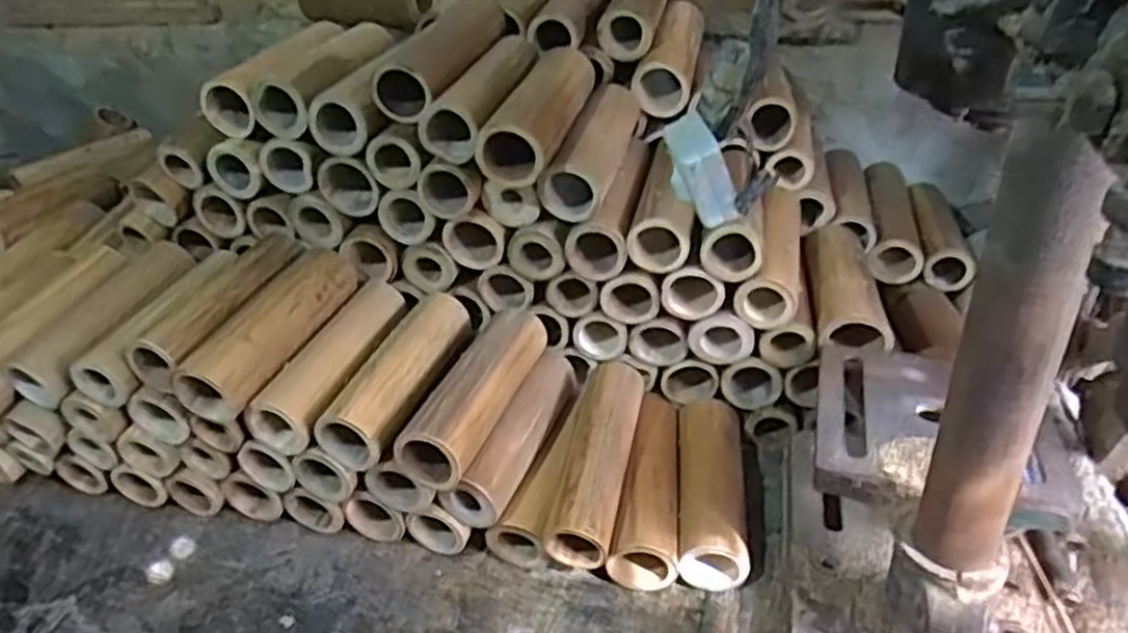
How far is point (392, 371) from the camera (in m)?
0.64
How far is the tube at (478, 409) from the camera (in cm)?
63.4
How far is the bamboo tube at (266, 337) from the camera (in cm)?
65.4
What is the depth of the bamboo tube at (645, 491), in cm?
66.7
